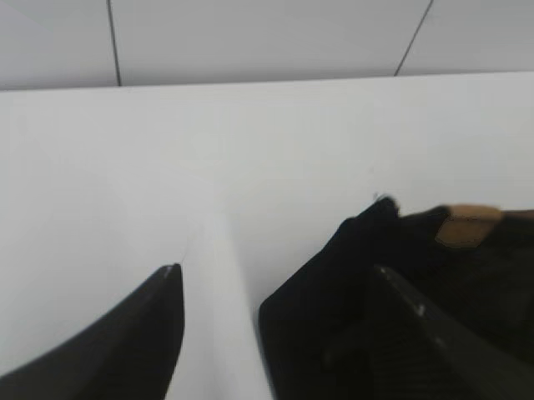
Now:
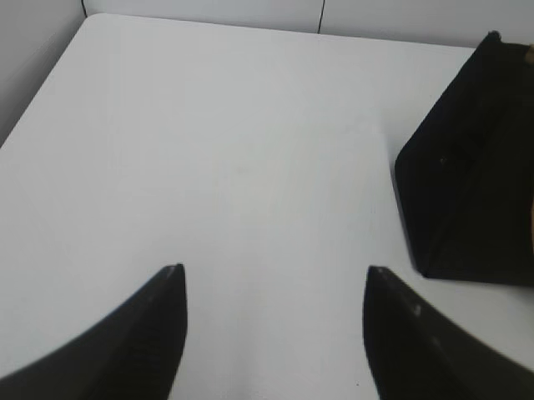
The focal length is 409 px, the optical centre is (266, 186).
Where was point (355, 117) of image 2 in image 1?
[184, 211]
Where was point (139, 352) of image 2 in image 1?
on the gripper
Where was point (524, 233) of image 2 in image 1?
out of view
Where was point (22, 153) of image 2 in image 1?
out of view
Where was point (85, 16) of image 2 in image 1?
out of view
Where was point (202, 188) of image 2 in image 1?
out of view
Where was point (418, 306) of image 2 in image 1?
on the gripper
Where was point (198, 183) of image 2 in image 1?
out of view
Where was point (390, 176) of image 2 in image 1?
[249, 323]
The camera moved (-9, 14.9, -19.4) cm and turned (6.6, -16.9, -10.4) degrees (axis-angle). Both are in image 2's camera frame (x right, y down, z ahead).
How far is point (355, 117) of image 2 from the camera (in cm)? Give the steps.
In image 1: (184, 211)
Lens distortion: small
With the camera's turn undone = (184, 211) rotated by (-6.6, 16.9, 10.4) degrees = (298, 254)
Parallax in y = 254 - 117 = 137 px
Pixels from centre = 254 - 186 = 68 px
Depth = (focal length · move down - pixels from centre · move ahead) / parallax = (409 · 14.9 - 68 · (-19.4)) / 137 = (6094.1 - (-1319.2)) / 137 = 7413.3 / 137 = 54.1 cm
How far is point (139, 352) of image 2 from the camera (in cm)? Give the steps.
In image 1: it moves with the camera, so can't triangulate
Depth by eye ≈ 8.2 cm
